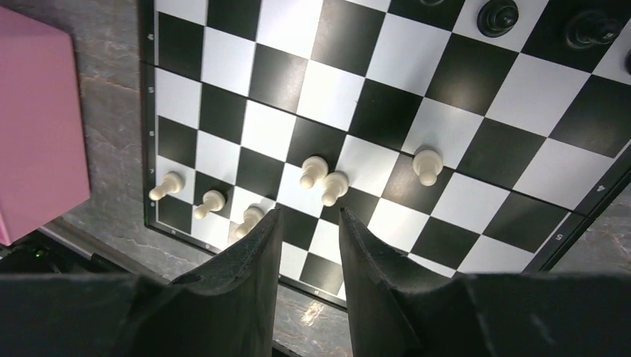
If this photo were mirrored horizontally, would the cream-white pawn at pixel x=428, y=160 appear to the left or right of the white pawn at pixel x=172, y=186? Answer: Left
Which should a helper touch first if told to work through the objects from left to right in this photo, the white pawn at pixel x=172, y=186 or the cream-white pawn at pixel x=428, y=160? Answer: The white pawn
